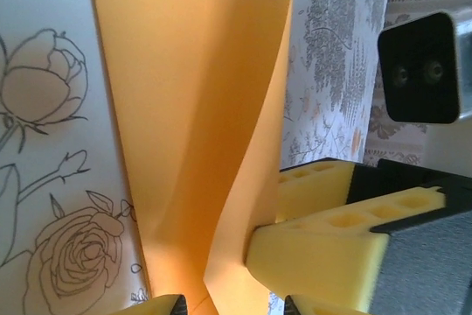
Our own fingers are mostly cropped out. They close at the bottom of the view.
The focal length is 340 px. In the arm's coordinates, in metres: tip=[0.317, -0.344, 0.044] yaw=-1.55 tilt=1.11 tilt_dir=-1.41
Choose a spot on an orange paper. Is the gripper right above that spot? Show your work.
Orange paper: pixel (196, 55)
Spot straight below the gripper: (168, 288)
Error right in the picture ≈ 0.020 m
Error up in the picture ≈ 0.067 m
Picture right, in the arm's axes = (cos(yaw), sin(yaw)) = (cos(-1.55), sin(-1.55)) = (0.021, -1.000)
Picture up, in the arm's axes = (-sin(yaw), cos(yaw)) = (1.000, 0.021)
Move = error right × picture right + error up × picture up = 0.020 × (0.021, -1.000) + 0.067 × (1.000, 0.021) = (0.067, -0.019) m
Goal = tip + move = (0.317, -0.344) + (0.067, -0.019) = (0.384, -0.363) m
Distance to move = √(0.067² + (-0.019)²) = 0.070 m
Lined up (within 0.02 m)? 0.070 ≥ 0.02, so no
